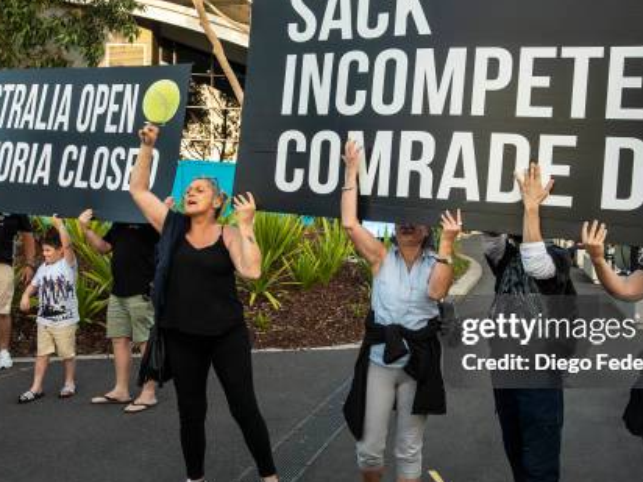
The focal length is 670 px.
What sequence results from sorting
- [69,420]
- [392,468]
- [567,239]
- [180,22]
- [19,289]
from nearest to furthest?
[567,239]
[392,468]
[69,420]
[19,289]
[180,22]

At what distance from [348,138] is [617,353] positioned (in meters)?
1.48

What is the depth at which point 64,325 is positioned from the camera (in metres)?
5.53

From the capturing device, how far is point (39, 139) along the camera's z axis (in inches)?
192

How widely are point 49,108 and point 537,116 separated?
3.63 m

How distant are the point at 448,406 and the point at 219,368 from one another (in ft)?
8.45

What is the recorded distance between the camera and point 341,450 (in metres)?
4.53

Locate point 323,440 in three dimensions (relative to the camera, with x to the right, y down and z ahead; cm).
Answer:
(2, 139, 469)

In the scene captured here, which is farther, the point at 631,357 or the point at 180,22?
the point at 180,22

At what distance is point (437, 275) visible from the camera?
117 inches

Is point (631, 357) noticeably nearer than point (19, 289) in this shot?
Yes

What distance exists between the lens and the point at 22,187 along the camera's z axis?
484 centimetres

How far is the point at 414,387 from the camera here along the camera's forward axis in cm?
313

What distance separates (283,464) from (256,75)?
2442 millimetres

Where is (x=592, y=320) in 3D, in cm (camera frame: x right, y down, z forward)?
(112, 33, 273)

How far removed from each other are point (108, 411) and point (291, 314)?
3.25 metres

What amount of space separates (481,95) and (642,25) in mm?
663

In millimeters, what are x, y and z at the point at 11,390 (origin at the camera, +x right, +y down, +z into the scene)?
(-2577, 1249, 5763)

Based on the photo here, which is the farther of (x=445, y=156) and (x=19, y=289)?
(x=19, y=289)

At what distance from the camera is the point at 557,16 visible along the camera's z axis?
266 cm

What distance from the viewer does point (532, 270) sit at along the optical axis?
2.61m

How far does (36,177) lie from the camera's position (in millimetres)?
4778

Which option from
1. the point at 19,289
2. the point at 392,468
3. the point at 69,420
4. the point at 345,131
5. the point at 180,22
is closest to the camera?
the point at 345,131
